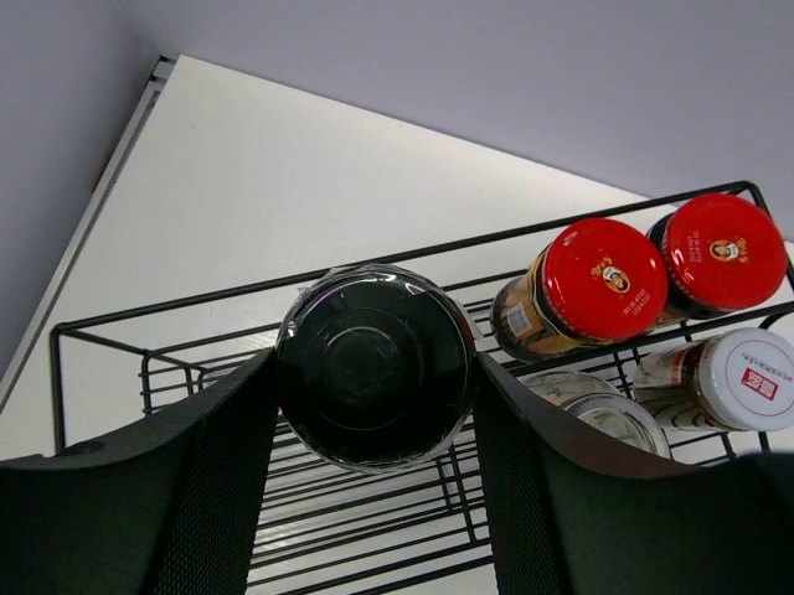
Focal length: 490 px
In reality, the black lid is 5.4 cm wide.
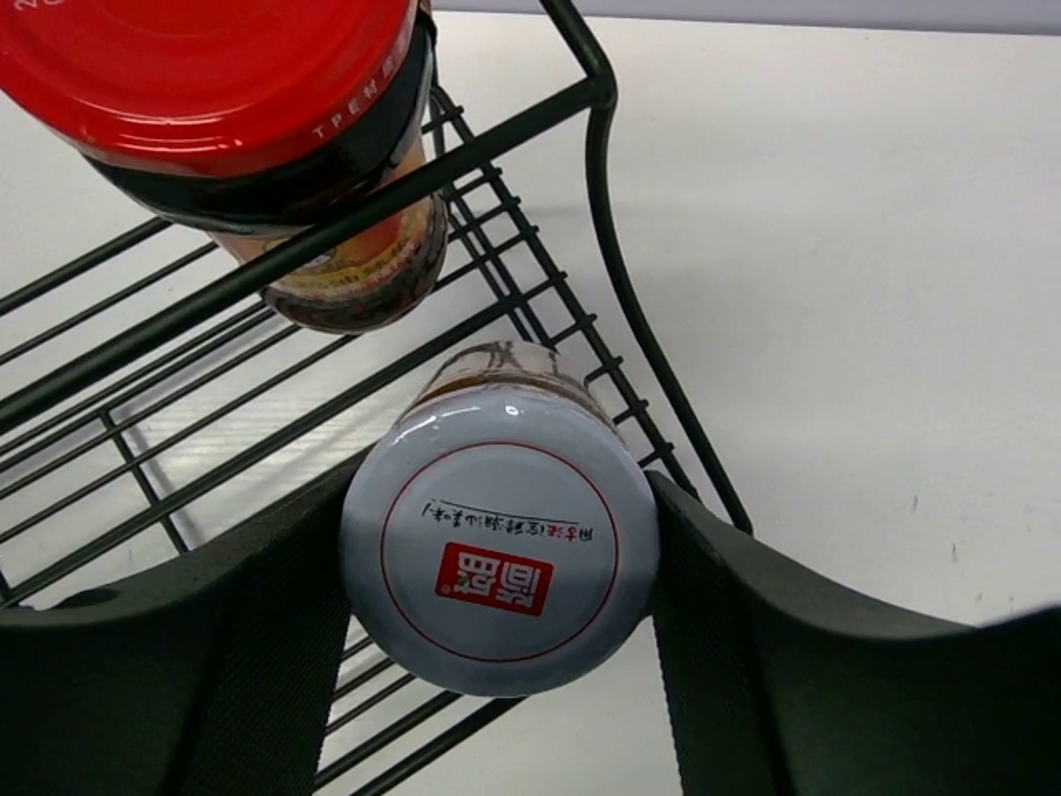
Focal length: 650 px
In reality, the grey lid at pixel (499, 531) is 5.9 cm wide.
